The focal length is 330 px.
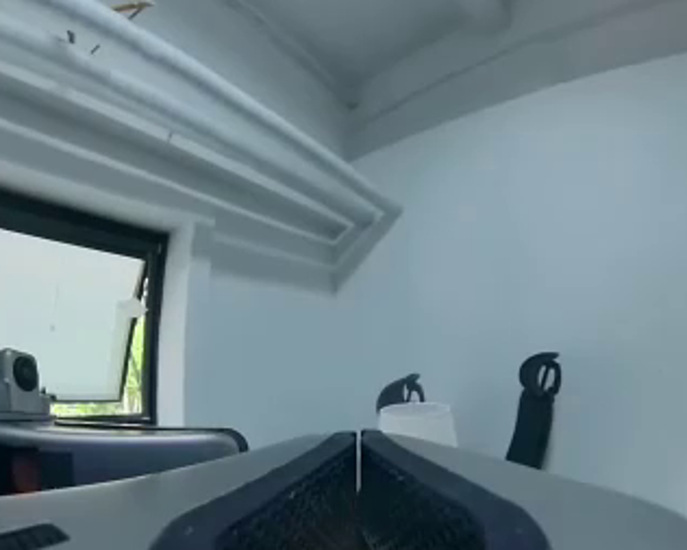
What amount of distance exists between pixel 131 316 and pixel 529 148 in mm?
2225

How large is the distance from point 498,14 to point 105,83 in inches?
91.96

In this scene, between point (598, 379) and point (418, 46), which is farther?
point (418, 46)

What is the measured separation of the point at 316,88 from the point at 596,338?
7.777 ft

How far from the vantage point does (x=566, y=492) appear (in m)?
0.063

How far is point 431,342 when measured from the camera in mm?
1680

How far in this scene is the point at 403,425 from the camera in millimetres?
455

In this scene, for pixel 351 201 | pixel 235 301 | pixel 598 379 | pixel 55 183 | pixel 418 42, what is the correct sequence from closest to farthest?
pixel 55 183 → pixel 598 379 → pixel 235 301 → pixel 351 201 → pixel 418 42

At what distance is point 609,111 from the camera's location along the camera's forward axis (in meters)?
1.262

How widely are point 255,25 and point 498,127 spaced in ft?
5.543

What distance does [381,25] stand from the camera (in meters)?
2.009

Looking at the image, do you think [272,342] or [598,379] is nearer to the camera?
[598,379]

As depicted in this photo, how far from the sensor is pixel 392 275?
1.908 metres

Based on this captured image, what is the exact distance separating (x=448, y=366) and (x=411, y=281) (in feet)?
1.671

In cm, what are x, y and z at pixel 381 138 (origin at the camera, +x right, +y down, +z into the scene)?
(26.5, -97.1, 220.5)

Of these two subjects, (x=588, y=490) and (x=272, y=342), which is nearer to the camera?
(x=588, y=490)

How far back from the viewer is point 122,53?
769 millimetres

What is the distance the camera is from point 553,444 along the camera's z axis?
121.3cm

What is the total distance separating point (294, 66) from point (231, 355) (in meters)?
1.967

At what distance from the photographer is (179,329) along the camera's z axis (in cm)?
132.3

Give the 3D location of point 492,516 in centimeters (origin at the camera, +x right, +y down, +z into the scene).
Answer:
(3.3, 5.5, 6.0)

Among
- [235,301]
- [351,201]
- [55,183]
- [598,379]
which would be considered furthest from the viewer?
[351,201]

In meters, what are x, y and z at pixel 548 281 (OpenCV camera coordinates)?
(0.953, 0.031, 1.367)
